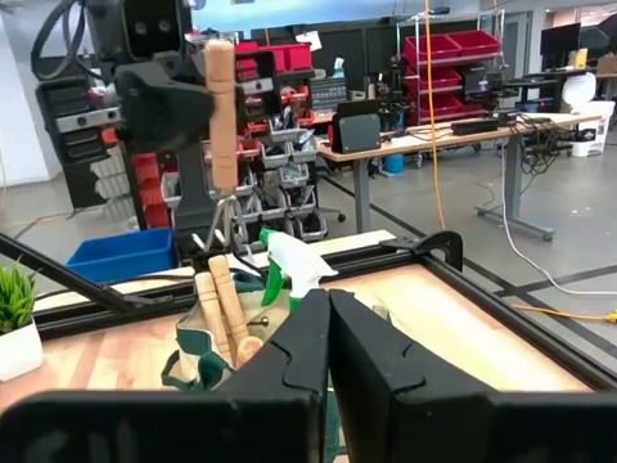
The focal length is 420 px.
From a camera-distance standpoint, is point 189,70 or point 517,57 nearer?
point 189,70

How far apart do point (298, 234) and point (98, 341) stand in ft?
6.031

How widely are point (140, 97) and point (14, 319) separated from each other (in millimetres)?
408

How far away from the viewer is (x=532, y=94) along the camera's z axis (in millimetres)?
4854

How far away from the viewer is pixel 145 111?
0.900 feet

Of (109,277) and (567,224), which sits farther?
(567,224)

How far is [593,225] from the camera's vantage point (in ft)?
9.846

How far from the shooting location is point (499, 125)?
2578 mm

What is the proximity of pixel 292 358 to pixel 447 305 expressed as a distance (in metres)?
0.590

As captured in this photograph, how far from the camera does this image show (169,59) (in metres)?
0.312

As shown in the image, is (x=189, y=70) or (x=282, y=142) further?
(x=282, y=142)

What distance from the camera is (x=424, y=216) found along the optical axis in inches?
139.06

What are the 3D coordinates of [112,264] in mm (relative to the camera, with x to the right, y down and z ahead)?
(-1039, 174, 2129)

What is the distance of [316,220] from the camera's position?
8.048ft

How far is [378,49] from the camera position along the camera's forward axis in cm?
490.9

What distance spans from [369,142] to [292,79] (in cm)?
53.1

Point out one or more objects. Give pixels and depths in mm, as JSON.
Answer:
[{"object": "green spray bottle", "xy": [295, 264], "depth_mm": 354}]

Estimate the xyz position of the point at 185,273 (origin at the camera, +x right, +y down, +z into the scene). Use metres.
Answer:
(-0.233, 0.079, 0.772)
